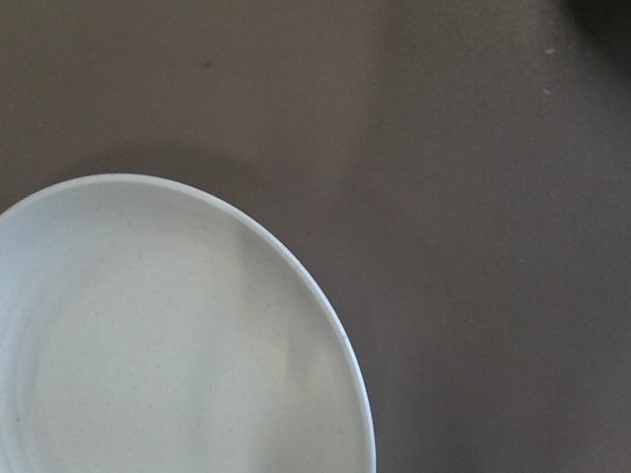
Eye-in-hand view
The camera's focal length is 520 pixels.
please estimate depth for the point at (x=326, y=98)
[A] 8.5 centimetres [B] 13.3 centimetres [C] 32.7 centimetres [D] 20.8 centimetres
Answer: D
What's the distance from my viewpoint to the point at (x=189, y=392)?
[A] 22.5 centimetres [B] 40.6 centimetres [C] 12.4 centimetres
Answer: A
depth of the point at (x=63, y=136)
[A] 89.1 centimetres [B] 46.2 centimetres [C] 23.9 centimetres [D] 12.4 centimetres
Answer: C
